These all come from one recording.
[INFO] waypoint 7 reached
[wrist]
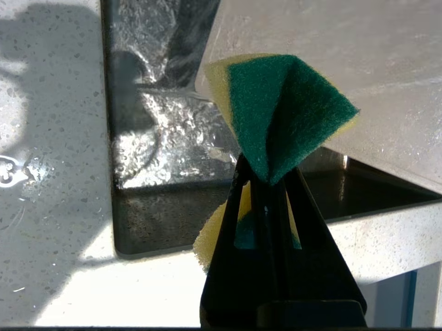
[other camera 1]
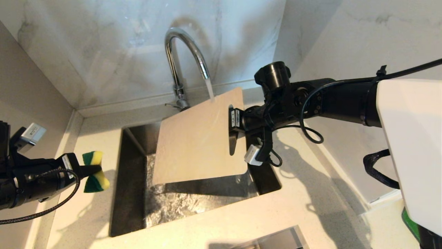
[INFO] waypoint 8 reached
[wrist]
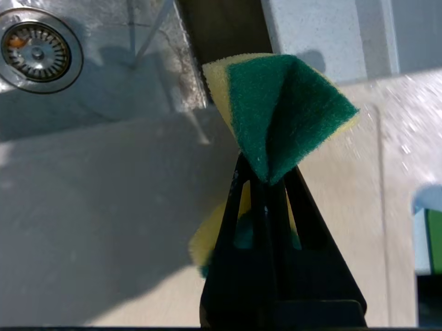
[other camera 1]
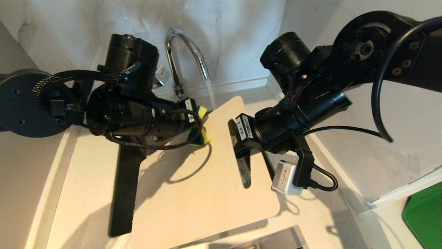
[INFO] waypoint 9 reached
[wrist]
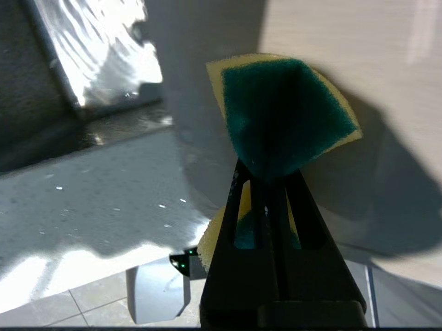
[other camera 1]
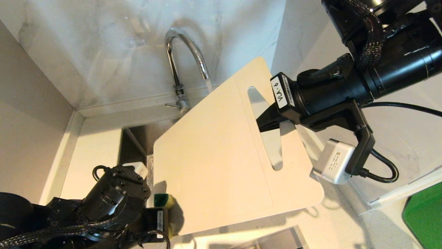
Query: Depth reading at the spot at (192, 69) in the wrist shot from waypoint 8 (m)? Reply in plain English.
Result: It's 0.586 m away.
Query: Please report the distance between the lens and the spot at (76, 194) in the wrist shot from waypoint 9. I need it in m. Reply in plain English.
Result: 0.233 m from the camera.
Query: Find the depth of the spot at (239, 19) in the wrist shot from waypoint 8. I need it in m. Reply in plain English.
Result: The camera is 0.434 m from the spot at (239, 19) in the wrist shot from waypoint 8.
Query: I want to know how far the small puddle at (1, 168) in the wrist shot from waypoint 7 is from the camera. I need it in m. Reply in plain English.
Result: Depth: 0.233 m.
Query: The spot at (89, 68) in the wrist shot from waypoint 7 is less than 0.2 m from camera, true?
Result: no
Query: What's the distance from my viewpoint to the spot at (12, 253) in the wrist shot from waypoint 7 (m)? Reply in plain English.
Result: The spot at (12, 253) in the wrist shot from waypoint 7 sits about 0.235 m away.
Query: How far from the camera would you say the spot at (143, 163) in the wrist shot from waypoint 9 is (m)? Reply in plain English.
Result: I'd estimate 0.237 m.
